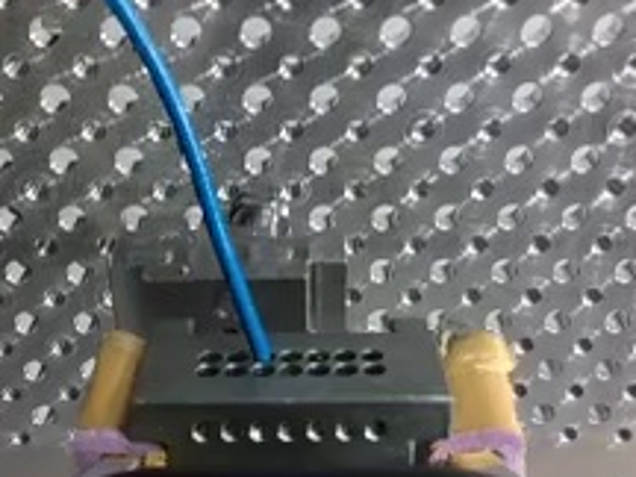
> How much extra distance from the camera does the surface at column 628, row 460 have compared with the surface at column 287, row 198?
Roughly 56 mm farther from the camera.
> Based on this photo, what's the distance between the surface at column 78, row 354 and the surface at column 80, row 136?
About 82 mm, straight-line.
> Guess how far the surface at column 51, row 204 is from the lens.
The camera is 280 mm from the surface at column 51, row 204.
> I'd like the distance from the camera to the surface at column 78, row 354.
Estimated at 307 mm.
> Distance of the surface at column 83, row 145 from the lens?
Looks like 270 mm.
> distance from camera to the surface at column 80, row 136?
Approximately 269 mm.
